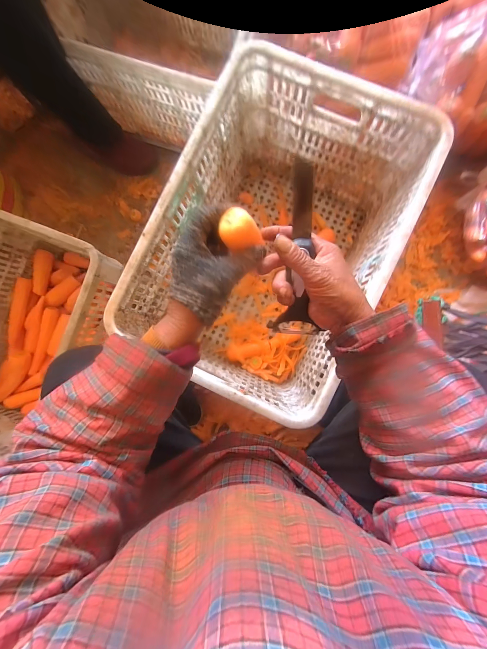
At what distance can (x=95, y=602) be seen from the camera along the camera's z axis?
0.147 meters

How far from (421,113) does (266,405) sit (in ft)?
1.902

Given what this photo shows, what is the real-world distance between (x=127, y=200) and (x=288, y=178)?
475mm

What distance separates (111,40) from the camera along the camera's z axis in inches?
30.50

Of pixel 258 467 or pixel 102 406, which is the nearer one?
pixel 102 406

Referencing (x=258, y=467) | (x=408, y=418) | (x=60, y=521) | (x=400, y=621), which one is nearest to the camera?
(x=400, y=621)

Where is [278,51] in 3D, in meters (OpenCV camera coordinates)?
(0.062, -0.484, 0.468)

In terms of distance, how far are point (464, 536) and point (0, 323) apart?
958 mm

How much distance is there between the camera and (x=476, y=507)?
0.205 meters

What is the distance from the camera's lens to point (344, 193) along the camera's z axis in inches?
29.53

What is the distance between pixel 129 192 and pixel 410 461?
89.8 cm

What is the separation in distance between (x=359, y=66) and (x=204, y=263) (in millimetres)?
606

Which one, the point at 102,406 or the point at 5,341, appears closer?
the point at 102,406

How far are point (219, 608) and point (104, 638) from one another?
0.065 meters

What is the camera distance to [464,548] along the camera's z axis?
7.65 inches

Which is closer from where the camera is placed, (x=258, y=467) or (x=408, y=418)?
(x=408, y=418)

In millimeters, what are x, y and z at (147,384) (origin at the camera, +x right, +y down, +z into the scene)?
(-95, 60, 262)

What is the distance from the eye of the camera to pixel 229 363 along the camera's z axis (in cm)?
72.9

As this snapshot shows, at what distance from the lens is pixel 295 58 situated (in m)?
0.467

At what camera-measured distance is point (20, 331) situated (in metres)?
0.711

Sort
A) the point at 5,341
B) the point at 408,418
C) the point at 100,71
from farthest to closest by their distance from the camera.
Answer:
1. the point at 5,341
2. the point at 100,71
3. the point at 408,418

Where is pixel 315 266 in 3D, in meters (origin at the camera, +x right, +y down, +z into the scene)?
(0.071, -0.057, 0.262)

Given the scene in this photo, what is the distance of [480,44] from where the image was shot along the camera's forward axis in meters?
0.557
